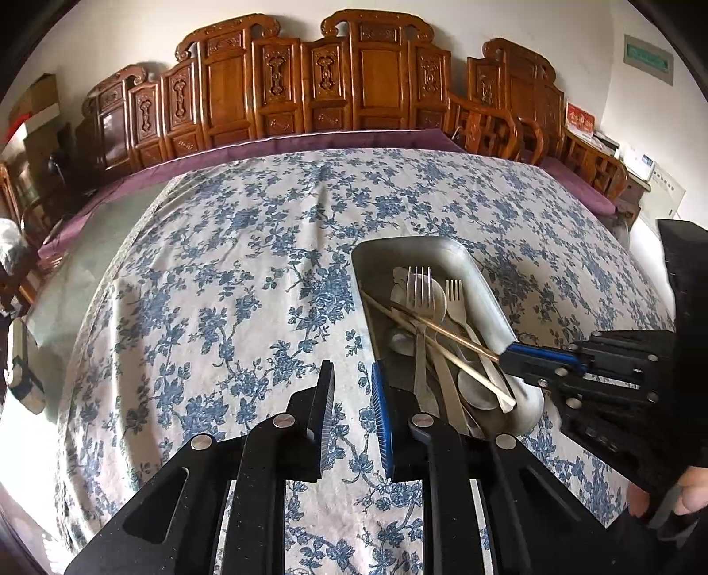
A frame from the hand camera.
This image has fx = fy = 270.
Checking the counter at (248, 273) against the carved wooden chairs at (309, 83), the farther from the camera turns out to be the carved wooden chairs.
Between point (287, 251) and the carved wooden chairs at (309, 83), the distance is 107.2 cm.
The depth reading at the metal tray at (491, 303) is 22.6 cm.
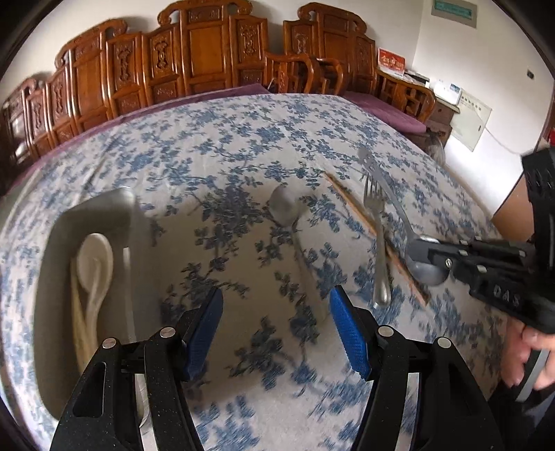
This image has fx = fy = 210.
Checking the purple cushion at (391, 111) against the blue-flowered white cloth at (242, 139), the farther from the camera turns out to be the purple cushion.
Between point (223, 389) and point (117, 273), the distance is 14.8 cm.
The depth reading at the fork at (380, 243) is 21.1 cm.
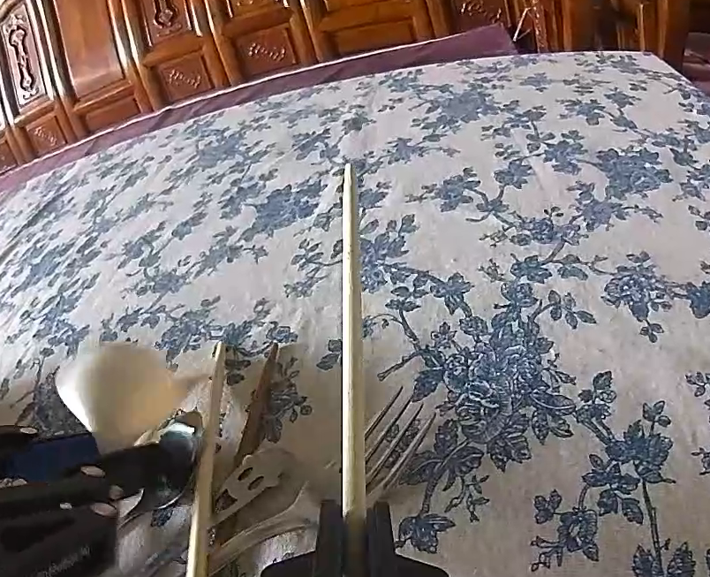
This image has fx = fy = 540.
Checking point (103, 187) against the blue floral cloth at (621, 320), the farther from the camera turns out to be point (103, 187).
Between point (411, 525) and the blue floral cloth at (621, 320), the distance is 12.8 cm.
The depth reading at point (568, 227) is 27.9 cm.
